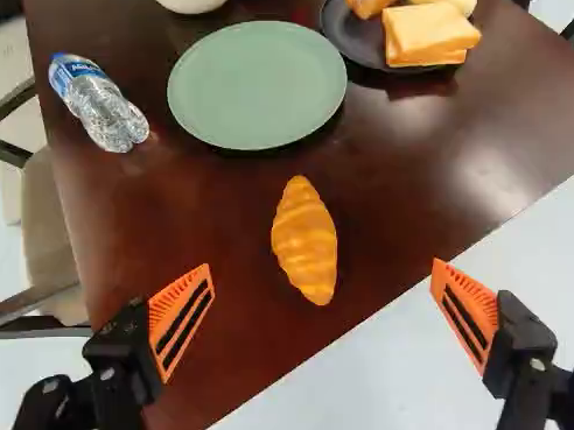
The orange croissant less wide than 100 millimetres?
Answer: yes
What's the end-to-end length of the orange croissant (millimetres)?
Answer: about 127 millimetres
Which would the camera see as farther away: the orange croissant or the dark plate at (x=357, y=39)?
Answer: the dark plate
Find the depth of the green plate at (x=257, y=85). (Unit: millimetres)
Answer: about 410 millimetres
